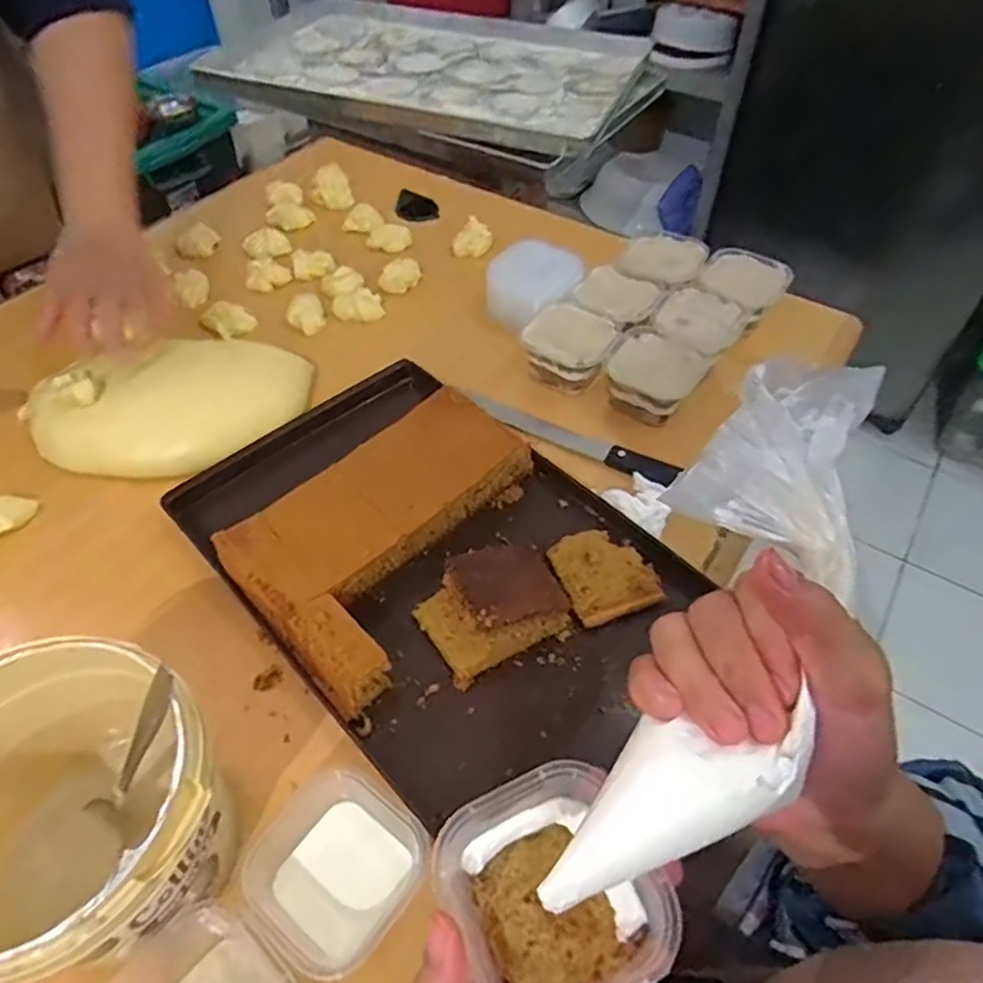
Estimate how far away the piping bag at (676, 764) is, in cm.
24.9
